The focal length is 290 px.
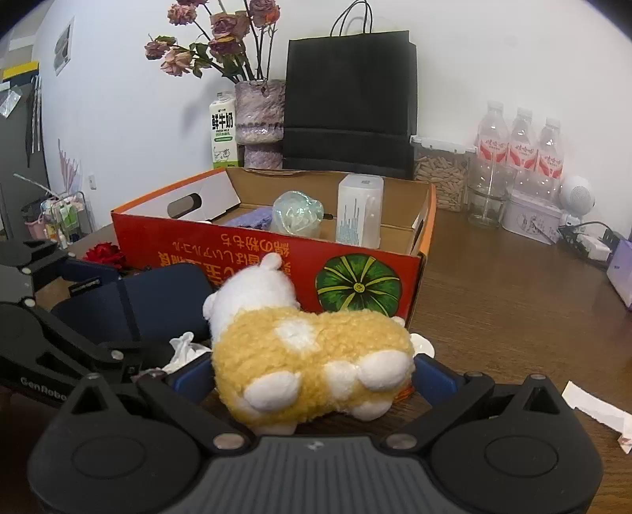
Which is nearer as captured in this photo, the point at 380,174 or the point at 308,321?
the point at 308,321

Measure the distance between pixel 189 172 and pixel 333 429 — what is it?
37.73 inches

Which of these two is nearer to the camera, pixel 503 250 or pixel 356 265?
pixel 356 265

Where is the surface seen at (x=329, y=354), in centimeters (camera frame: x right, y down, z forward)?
(0.6, 3.1, 13.0)

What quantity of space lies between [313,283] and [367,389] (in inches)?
3.73

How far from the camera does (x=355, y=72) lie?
427 millimetres

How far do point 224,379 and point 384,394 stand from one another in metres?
0.076

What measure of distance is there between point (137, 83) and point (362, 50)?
3.062ft

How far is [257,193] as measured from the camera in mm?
449

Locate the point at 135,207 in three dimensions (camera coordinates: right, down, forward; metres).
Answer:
(-0.221, -0.095, 0.301)

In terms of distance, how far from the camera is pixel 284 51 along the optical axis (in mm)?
538

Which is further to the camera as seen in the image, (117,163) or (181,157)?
(117,163)

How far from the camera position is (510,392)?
0.075 m

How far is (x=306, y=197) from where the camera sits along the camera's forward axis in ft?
1.026

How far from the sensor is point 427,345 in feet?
0.618

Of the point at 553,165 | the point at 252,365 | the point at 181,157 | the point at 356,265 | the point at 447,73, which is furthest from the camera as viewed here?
the point at 181,157

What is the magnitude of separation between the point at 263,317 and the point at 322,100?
19.81 inches

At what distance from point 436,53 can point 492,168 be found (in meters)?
0.271

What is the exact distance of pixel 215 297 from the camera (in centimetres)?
18.1

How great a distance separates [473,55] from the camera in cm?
38.4

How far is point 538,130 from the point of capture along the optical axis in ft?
1.289

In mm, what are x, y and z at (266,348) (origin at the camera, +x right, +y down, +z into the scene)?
(-22, 27, 125)

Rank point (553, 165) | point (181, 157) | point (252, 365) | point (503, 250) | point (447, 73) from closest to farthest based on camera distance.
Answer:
point (252, 365) → point (503, 250) → point (553, 165) → point (447, 73) → point (181, 157)
